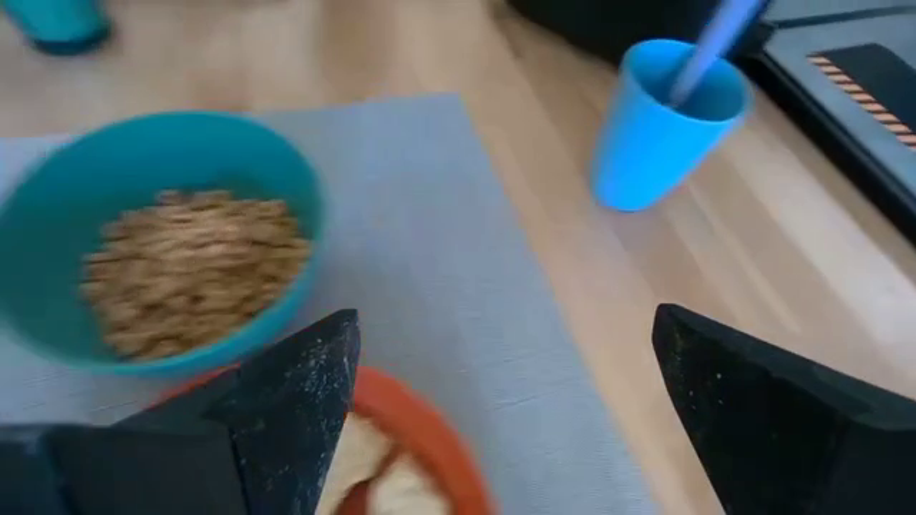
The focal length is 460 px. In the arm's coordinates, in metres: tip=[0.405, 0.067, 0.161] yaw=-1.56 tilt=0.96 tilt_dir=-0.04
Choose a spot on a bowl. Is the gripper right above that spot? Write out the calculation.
Bowl: pixel (195, 150)
Spot straight below the gripper: (458, 454)
Gap right in the image ≈ -0.162 m
Gap up in the image ≈ 0.163 m
Image right, in the arm's axes = (cos(yaw), sin(yaw)) = (cos(-1.56), sin(-1.56)) = (0.011, -1.000)
Image up, in the arm's axes = (-sin(yaw), cos(yaw)) = (1.000, 0.011)
Move = gap right * image right + gap up * image up = -0.162 * (0.011, -1.000) + 0.163 * (1.000, 0.011) = (0.161, 0.164) m
New position = tip + move = (0.405, 0.067) + (0.161, 0.164) = (0.566, 0.231) m
Length of the move = sqrt(0.161^2 + 0.164^2) = 0.230 m
Lined up (within 0.02 m)? 0.230 >= 0.02, so no
